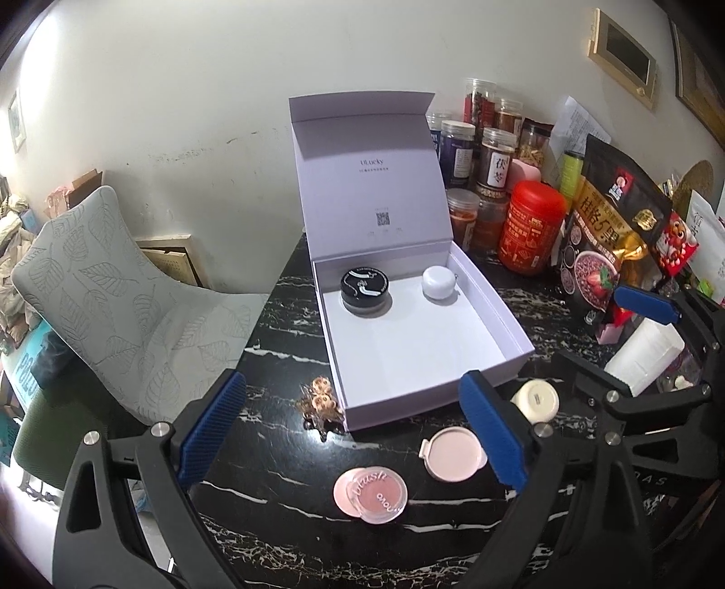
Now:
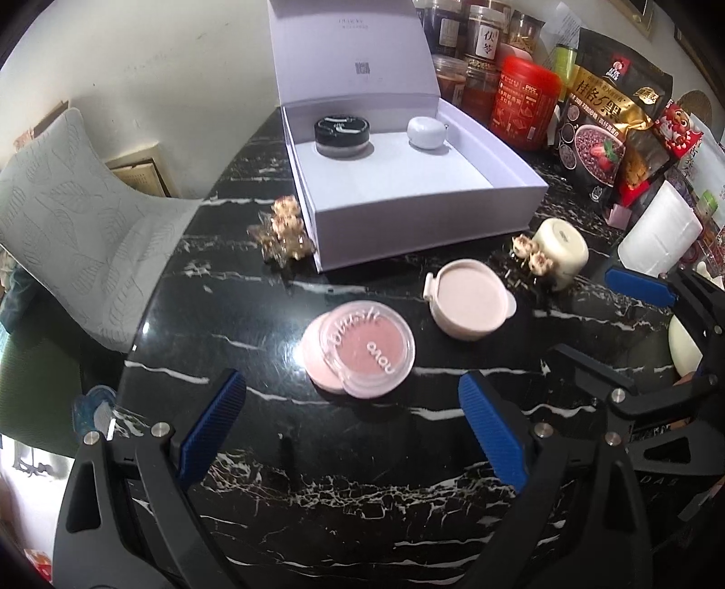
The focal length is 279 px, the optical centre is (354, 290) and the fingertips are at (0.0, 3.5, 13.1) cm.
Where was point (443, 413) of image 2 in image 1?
[426, 528]
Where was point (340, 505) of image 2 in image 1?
[354, 578]
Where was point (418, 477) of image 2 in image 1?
[405, 565]
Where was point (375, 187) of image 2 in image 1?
[393, 353]
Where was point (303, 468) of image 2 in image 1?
[332, 557]
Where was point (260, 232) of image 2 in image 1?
[301, 402]
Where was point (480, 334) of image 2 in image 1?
[456, 481]
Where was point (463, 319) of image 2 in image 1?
[445, 473]
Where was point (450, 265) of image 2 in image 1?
[442, 431]
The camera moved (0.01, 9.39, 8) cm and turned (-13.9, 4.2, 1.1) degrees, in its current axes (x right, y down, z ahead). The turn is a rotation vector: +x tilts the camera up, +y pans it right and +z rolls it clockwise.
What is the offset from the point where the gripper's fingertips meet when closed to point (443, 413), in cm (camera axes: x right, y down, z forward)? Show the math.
Match in image 1: (426, 528)
Lens distortion: too large to triangulate
Depth ≈ 15.7 cm
Right of the camera ≈ 5.6 cm
Down from the camera ≈ 7.7 cm
From the fingertips = (right, down, depth) − fingertips = (5.6, 7.7, 15.7) − (0.0, 3.5, 13.1) = (5.6, 4.2, 2.6) cm
Between the fingers? no
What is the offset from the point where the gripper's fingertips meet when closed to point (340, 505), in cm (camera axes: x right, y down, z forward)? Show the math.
Match in image 1: (354, 578)
Lens distortion: too large to triangulate
Depth ≈ 12.6 cm
Right of the camera ≈ -0.8 cm
Down from the camera ≈ 12.4 cm
From the fingertips = (right, down, depth) − fingertips = (-0.8, 12.4, 12.6) − (0.0, 3.5, 13.1) = (-0.8, 8.9, -0.5) cm
Between the fingers? no
